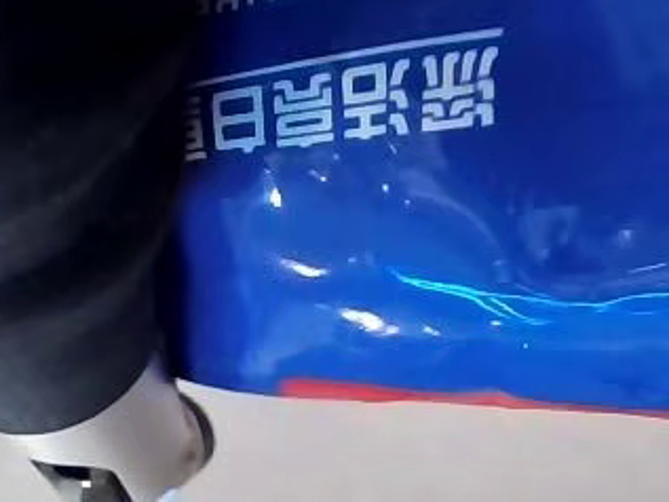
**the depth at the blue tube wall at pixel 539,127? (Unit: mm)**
64 millimeters

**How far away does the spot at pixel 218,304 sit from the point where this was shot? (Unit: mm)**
78 millimeters

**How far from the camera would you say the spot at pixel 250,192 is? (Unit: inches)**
2.9 inches

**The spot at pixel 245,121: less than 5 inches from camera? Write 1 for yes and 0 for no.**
1

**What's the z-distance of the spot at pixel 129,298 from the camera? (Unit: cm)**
6.8 centimeters

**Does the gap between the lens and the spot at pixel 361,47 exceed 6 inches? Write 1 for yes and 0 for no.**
0

